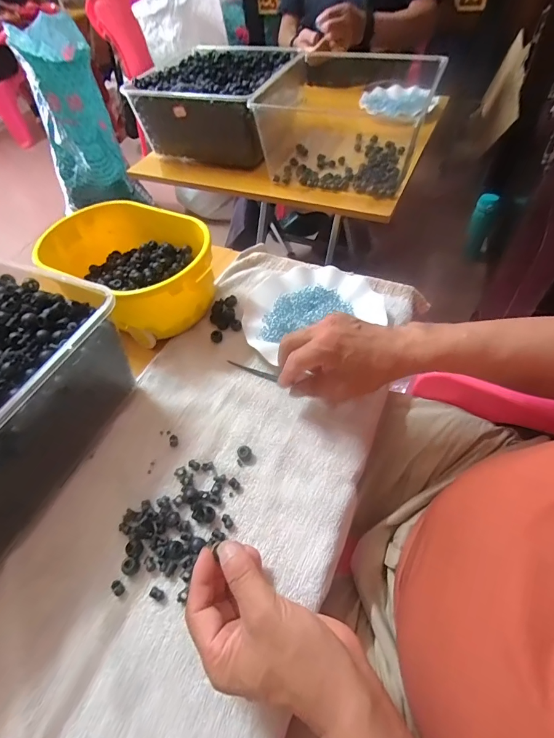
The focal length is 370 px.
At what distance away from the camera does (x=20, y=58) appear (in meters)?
1.12

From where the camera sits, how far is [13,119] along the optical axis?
2114mm

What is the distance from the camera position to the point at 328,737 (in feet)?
0.72

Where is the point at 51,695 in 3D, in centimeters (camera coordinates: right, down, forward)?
(-17.6, 25.5, 29.2)

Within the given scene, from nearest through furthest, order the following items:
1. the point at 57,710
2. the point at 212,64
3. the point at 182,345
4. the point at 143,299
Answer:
the point at 57,710 < the point at 143,299 < the point at 182,345 < the point at 212,64

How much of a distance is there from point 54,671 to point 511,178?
196.1 cm

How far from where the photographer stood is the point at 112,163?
1409 mm

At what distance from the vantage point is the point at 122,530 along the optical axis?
361mm

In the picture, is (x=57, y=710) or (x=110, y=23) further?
(x=110, y=23)

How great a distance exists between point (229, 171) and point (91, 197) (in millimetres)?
948

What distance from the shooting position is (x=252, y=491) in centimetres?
37.9

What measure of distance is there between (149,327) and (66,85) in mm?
1177

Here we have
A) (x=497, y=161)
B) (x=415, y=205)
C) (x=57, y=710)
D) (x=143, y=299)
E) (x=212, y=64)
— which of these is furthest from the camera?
(x=415, y=205)

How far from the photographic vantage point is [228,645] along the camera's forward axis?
0.25 metres

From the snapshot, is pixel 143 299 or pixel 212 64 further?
pixel 212 64

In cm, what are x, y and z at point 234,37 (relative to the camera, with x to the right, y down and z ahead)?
(-15.8, -124.6, 140.5)

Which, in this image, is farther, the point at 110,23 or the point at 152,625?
the point at 110,23

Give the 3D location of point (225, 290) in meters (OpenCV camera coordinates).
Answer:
(-0.077, -0.117, 0.559)

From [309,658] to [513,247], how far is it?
1408mm

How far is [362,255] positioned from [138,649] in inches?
56.79

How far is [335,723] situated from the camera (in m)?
0.22

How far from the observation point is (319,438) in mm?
405

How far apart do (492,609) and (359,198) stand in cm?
70.3
